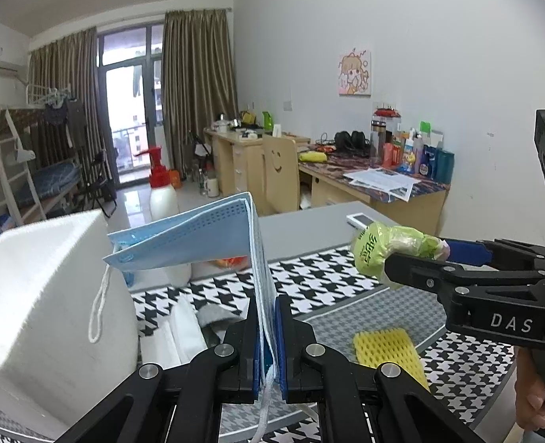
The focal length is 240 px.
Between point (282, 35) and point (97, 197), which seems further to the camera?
point (97, 197)

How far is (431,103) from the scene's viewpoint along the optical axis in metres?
0.87

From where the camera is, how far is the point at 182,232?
0.11 meters

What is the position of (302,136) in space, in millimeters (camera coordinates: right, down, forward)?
(256, -729, 1991)

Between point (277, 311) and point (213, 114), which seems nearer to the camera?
point (277, 311)

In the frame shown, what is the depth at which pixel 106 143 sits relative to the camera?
2.90 meters

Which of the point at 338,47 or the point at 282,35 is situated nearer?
the point at 338,47

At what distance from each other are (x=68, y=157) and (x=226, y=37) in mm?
2903

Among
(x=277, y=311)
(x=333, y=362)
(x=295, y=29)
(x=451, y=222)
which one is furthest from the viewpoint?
(x=295, y=29)

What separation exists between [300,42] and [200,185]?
82.10 inches

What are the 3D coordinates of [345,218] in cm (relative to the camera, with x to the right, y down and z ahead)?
(16.4, -0.8, 53.0)

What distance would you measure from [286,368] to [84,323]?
0.510 feet

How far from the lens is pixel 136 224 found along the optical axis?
2.17 meters

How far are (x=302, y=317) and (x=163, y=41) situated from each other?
3.91 m

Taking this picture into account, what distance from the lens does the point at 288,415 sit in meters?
0.17

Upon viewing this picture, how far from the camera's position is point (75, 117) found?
2231 millimetres

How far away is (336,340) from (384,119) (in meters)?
1.10

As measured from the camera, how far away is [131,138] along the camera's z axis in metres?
3.13

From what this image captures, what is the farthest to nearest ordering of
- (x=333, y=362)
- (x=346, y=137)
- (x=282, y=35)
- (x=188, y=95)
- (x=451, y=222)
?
(x=188, y=95)
(x=282, y=35)
(x=346, y=137)
(x=451, y=222)
(x=333, y=362)

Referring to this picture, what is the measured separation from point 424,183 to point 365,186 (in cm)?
32.3

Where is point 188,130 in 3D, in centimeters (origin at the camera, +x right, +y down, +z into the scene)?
(-120.8, -134.2, 324.0)

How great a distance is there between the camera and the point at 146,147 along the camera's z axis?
3295 mm

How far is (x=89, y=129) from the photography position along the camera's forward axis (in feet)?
8.48
